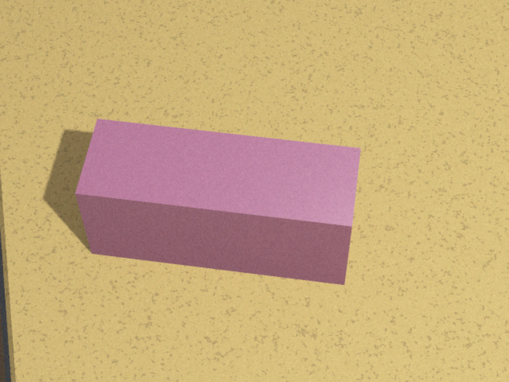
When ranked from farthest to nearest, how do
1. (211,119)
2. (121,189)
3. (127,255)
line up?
1. (211,119)
2. (127,255)
3. (121,189)

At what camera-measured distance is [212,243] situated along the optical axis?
0.373 metres

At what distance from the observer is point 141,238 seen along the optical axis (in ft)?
1.237

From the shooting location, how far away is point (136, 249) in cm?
38.5

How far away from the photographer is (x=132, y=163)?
36.5 centimetres

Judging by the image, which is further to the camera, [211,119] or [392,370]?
[211,119]

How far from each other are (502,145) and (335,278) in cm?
9.6

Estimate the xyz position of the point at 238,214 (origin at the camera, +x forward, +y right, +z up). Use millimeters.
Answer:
(354, -6, -8)

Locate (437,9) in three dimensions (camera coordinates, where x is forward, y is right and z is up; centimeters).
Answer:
(46.3, 8.3, 8.2)

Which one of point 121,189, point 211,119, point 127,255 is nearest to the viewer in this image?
point 121,189

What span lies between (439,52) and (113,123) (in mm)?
155

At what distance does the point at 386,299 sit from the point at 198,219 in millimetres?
78

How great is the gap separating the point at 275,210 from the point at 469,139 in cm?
10.9

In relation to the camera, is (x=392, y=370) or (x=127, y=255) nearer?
(x=392, y=370)

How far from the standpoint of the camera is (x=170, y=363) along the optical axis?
1.203 ft

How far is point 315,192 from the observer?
14.08 inches

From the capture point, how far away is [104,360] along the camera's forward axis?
0.367 m

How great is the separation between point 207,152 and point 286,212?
38mm

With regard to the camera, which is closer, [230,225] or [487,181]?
[230,225]

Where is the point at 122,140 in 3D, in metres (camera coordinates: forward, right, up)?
(0.371, -0.048, 0.018)

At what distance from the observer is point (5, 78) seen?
442mm

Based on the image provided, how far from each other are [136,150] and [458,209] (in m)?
0.129

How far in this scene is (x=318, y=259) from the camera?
0.371 m
